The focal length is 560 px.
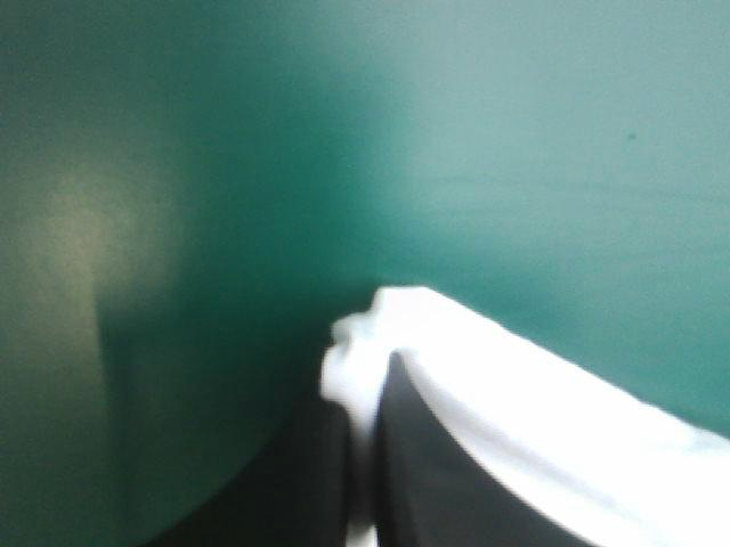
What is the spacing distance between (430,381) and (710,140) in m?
0.074

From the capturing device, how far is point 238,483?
0.072 meters

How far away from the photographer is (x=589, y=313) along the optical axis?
12.1 centimetres

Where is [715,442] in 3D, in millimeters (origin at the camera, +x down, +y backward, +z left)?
(45, -130, -81)

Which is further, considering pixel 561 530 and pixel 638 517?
pixel 638 517

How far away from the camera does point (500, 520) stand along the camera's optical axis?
0.206ft

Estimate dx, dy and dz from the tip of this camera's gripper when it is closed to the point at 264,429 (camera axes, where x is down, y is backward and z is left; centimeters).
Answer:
(0.8, -0.3, 2.2)

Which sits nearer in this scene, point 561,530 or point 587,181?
point 561,530

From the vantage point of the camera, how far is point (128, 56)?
3.99 inches

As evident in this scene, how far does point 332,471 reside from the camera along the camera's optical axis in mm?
75

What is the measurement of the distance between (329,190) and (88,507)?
0.287 feet

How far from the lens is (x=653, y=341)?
0.404 feet

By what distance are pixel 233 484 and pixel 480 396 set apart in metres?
0.066

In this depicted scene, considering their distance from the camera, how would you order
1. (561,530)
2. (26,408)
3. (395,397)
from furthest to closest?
1. (26,408)
2. (395,397)
3. (561,530)

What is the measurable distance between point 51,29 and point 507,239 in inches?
3.65

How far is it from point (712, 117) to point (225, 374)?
111mm

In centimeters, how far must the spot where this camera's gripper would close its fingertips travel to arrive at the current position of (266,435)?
2.4

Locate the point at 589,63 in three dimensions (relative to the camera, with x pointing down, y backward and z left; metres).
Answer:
(-0.034, -0.107, -0.043)

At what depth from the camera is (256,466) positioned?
0.248ft

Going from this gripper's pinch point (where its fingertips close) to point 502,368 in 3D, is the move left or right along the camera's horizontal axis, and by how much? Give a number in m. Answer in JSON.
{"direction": "right", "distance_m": 0.029}

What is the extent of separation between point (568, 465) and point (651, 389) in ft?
0.082

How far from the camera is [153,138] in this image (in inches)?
4.15

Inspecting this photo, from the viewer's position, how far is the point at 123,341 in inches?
4.54

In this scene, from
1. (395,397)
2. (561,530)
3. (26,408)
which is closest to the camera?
(561,530)

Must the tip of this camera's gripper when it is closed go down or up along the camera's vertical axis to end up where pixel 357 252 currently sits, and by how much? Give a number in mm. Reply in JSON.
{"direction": "up", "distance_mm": 30}

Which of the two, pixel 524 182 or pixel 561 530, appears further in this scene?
pixel 524 182

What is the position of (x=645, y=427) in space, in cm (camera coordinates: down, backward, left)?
(4.1, -12.8, -6.4)
